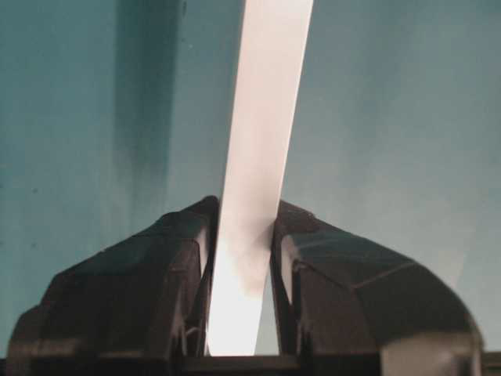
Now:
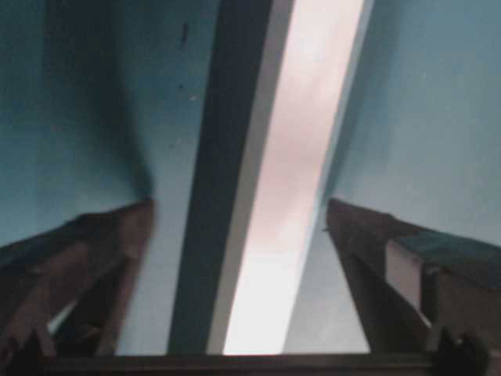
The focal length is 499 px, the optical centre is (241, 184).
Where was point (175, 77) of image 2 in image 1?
[189, 33]
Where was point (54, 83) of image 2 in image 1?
[121, 37]
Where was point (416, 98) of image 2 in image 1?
[327, 46]
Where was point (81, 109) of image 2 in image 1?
[136, 52]
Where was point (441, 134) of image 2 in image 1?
[343, 67]
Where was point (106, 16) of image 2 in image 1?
out of view
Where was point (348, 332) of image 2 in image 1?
[294, 193]
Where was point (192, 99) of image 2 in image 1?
[198, 46]
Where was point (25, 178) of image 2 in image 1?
[102, 93]
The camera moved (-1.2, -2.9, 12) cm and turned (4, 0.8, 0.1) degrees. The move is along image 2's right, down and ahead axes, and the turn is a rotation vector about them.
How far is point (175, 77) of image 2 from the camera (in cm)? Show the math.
Match in image 1: (189, 33)
Lens distortion: small
Corrected for the turn = (189, 33) rotated by (-4, -0.8, -0.1) degrees = (183, 70)
Disparity in x = 183 − 175 = 8 px, too small to triangulate
Estimated depth ≈ 14.9 cm
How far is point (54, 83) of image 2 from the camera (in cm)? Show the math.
Match in image 1: (121, 37)
Lens distortion: small
Corrected for the turn = (121, 37) rotated by (-4, -0.8, -0.1) degrees = (116, 74)
Disparity in x = 116 − 54 = 62 px
Pixels from centre = 116 − 241 = -125 px
Depth = (focal length × move right − pixels from centre × move ahead) ÷ disparity = (499 × (-1.2) − (-125) × 12) ÷ 62 = (-598.8 − (-1500)) ÷ 62 = 901.2 ÷ 62 = 14.5 cm
